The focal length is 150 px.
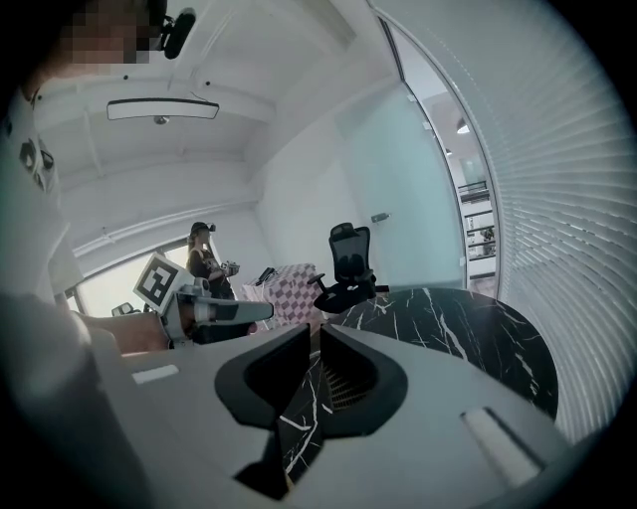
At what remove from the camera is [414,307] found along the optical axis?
524mm

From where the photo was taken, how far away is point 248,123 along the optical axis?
2035mm

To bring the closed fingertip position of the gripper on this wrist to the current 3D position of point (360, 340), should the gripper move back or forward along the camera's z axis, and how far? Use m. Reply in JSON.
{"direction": "back", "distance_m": 0.026}

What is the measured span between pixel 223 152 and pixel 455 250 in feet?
13.376

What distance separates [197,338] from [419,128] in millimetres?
2006

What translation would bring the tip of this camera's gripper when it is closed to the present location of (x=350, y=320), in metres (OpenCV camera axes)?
(0.148, 0.260, 0.509)

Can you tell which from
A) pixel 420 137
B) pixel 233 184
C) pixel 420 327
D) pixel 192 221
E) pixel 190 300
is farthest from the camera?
pixel 233 184

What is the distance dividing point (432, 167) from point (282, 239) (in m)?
2.482

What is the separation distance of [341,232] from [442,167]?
124.9cm

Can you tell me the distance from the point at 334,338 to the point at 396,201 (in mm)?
1710

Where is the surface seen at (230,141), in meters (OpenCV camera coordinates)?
(-1.703, -2.088, 2.242)

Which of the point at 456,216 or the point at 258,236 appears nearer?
the point at 456,216

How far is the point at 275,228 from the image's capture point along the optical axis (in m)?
2.764

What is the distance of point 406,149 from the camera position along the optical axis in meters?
1.228

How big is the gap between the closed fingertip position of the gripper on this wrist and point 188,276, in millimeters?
201

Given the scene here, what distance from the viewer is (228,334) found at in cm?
17.1

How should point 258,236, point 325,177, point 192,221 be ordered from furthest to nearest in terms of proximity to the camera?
1. point 258,236
2. point 192,221
3. point 325,177

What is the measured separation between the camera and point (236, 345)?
65mm

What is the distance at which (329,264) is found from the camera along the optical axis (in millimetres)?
2258

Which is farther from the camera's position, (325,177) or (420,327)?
(325,177)

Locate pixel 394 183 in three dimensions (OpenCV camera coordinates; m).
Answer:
(0.806, -0.711, 1.413)

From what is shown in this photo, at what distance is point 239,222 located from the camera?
2.812 metres

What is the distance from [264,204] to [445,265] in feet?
9.945

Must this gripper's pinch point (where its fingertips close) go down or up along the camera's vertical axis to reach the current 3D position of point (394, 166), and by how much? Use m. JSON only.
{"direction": "up", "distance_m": 0.936}

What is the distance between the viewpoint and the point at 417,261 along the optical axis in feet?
4.989

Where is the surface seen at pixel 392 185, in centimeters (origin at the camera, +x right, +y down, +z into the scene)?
(79.2, -69.6, 143.4)

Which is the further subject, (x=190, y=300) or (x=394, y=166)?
(x=394, y=166)
